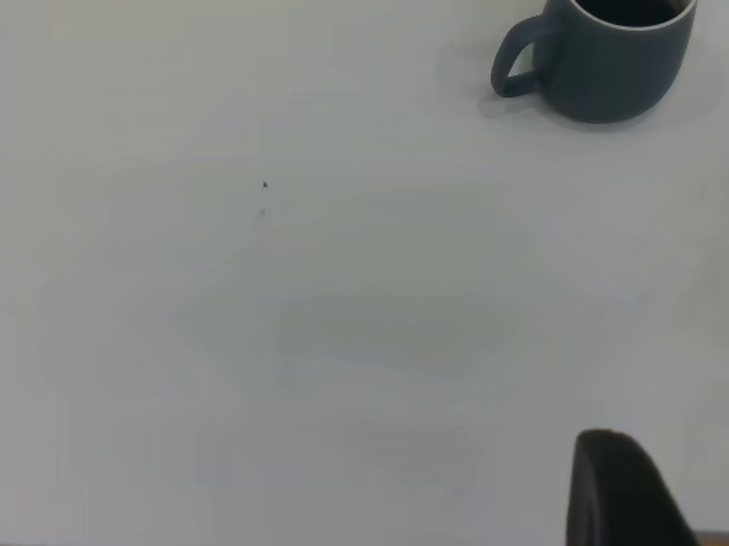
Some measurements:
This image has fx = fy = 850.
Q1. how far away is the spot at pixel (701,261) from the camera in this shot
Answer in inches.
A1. 20.2 in

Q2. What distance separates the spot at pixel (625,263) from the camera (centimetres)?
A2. 51.5 cm

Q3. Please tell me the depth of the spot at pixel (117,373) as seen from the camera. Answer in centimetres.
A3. 49.6 cm

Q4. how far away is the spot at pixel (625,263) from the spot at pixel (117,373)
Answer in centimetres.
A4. 30.7 cm

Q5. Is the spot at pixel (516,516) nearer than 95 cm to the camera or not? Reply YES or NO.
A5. YES

